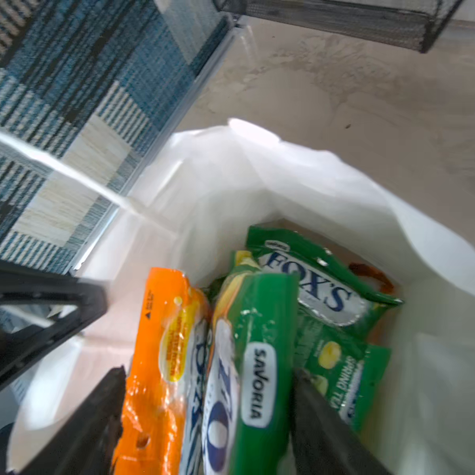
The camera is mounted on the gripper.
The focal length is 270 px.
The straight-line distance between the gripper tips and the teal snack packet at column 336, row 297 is fifteen centimetres.
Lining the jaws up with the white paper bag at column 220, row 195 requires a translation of one centimetre right and three centimetres up.
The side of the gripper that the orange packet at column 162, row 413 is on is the left.
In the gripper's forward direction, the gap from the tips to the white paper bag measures twelve centimetres.
